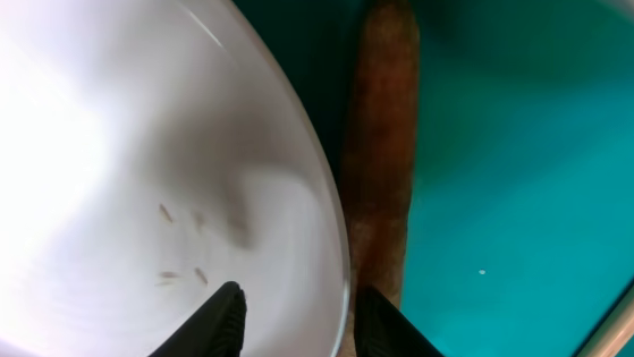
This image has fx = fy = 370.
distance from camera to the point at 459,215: 112 millimetres
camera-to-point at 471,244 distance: 116 millimetres
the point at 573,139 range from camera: 99 millimetres
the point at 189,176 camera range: 108 millimetres
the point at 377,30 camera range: 87 millimetres
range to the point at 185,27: 91 millimetres
